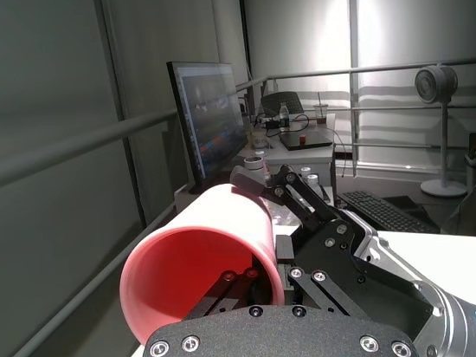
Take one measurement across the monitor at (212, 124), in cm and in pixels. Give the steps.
Real size: about 34.9 cm
Endpoints: (198, 63), (222, 167)
Size in the image = sqrt((222 - 198)^2 + (167 - 63)^2) = 107 px
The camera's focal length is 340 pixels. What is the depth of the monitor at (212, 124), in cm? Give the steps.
Distance from the camera = focal length * real size / size in the image = 340 * 34.9 / 107 = 110.9 cm
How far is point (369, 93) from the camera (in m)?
2.896
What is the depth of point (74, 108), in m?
1.036
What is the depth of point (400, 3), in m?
2.604
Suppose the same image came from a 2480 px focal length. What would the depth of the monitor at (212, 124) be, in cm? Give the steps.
Distance from the camera = focal length * real size / size in the image = 2480 * 34.9 / 107 = 808.9 cm
